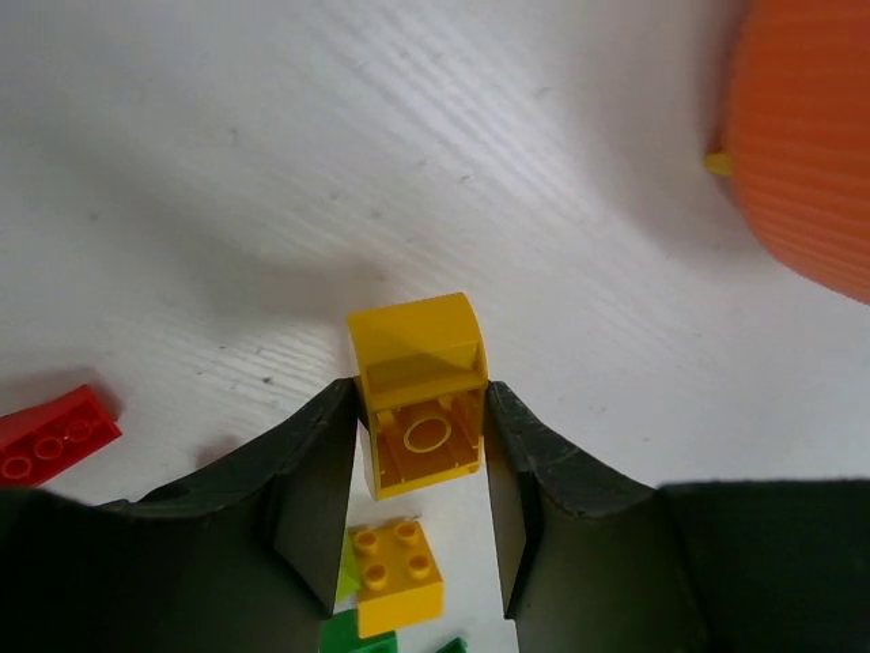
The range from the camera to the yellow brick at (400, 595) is 18.7 centimetres.
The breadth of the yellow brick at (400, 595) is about 2.8 centimetres.
